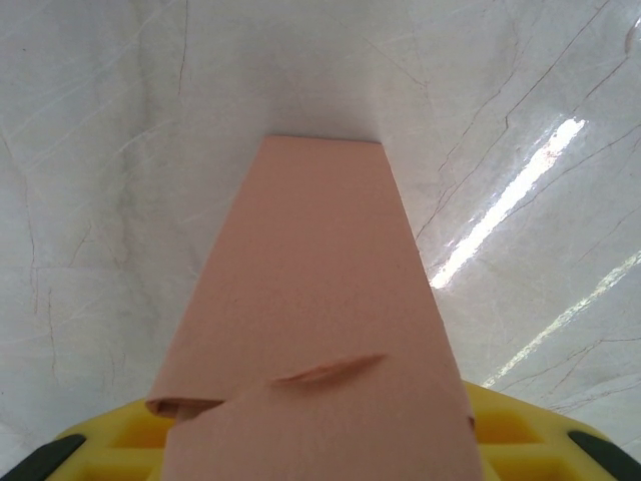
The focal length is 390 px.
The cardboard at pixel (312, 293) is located 3.5 cm from the end effector's fingertips.
